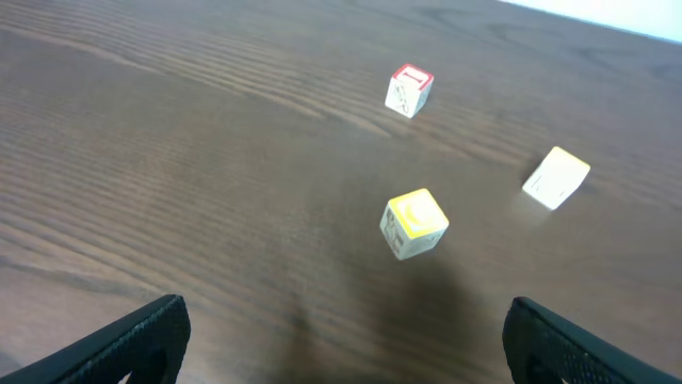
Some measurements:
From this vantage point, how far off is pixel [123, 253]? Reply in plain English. Looks like 0.209 meters.
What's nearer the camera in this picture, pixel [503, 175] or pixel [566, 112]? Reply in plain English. Pixel [503, 175], it seems.
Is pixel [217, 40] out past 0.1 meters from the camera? Yes
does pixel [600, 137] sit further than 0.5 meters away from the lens No
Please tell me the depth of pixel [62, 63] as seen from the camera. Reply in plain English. Looks like 0.307 meters.
